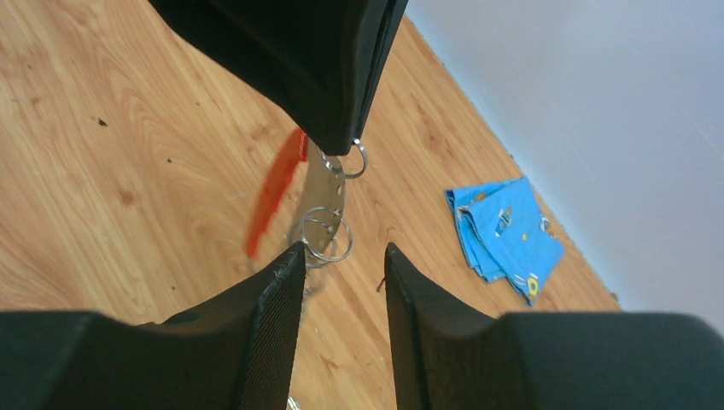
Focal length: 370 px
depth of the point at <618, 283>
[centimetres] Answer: around 65.8 cm
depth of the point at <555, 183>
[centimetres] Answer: around 67.0 cm
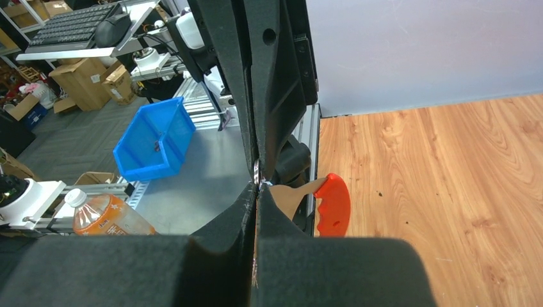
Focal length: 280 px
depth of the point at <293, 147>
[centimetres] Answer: around 50.7 cm
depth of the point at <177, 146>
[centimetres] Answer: around 76.1 cm
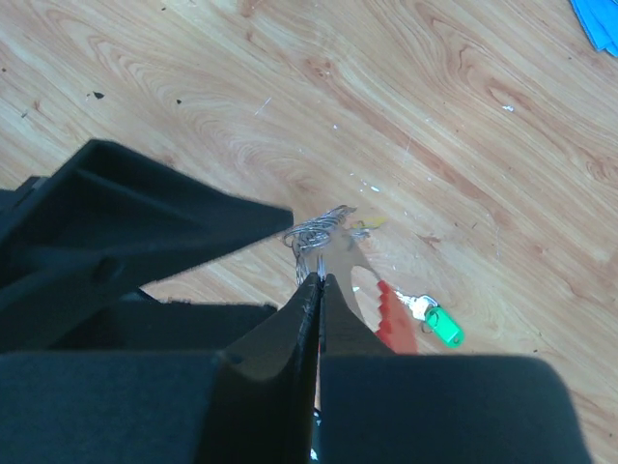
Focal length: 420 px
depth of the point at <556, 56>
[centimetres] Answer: around 38.6 cm
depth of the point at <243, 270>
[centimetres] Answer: around 40.9 cm
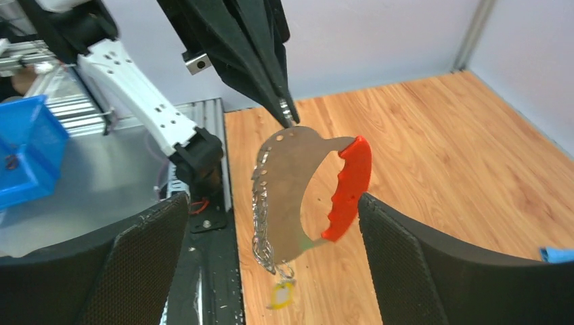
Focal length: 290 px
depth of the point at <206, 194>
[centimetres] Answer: around 57.1 cm
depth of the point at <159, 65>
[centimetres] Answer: around 72.1 cm
